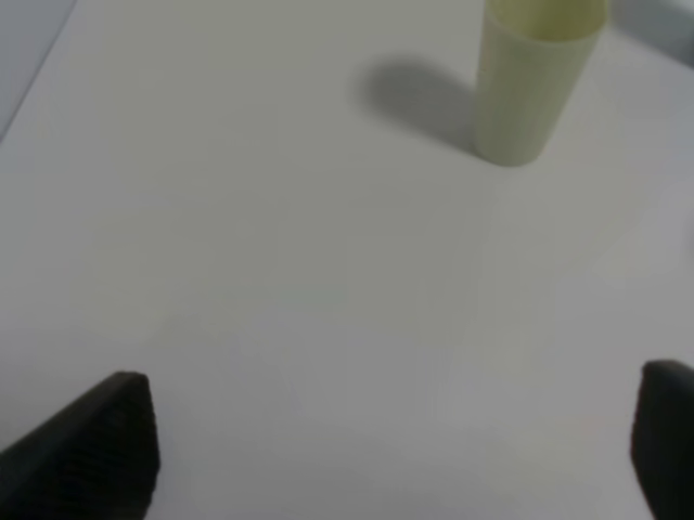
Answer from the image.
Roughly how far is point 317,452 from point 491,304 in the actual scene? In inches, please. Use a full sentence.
As the crow flies, point 317,452 to point 491,304 is 4.8 in.
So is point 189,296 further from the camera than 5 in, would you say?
yep
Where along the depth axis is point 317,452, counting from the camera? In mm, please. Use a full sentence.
The distance from the camera to point 317,452 is 296 mm.
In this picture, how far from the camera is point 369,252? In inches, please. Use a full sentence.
The distance between the lens and point 369,252 is 14.4 in.
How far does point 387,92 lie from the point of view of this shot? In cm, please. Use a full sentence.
From the lens, point 387,92 is about 43.7 cm away.
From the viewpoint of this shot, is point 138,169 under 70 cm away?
yep
